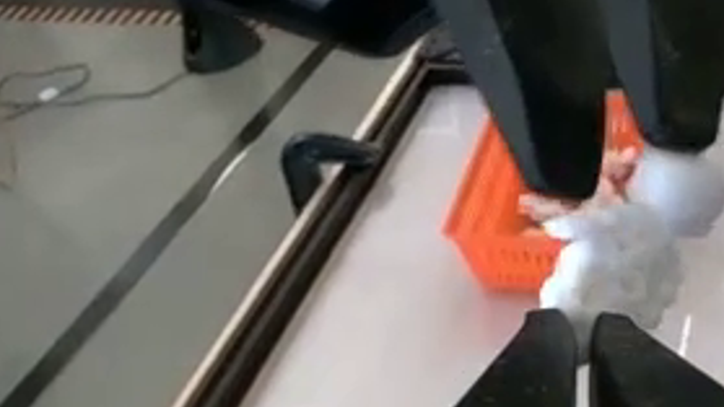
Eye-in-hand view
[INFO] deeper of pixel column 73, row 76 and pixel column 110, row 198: pixel column 73, row 76
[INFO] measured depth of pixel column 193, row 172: 2.44 metres
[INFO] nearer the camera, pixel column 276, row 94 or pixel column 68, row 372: pixel column 68, row 372
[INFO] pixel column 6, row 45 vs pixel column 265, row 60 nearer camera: pixel column 265, row 60
